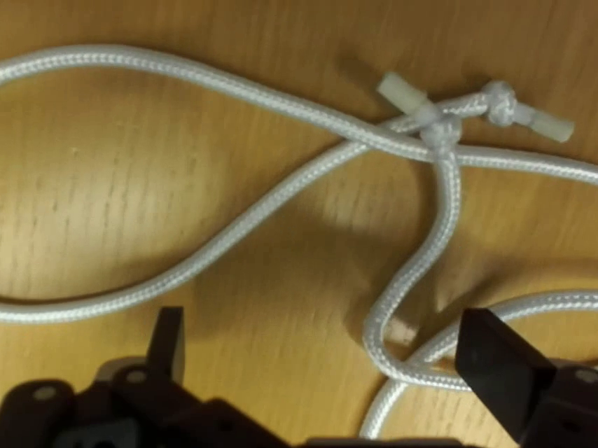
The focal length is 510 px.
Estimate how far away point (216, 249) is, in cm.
16.5
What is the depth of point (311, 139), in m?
0.158
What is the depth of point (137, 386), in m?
0.111
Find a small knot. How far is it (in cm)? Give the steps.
Location: (499, 93)
Edge pixels: (497, 80), (504, 127)
Apparent span = √((504 − 497)² + (127 − 80)²) = 48 px
True span ≈ 1.4 cm
Depth = focal length × true span / apparent span = 510 × 1.4 / 48 = 14.9 cm
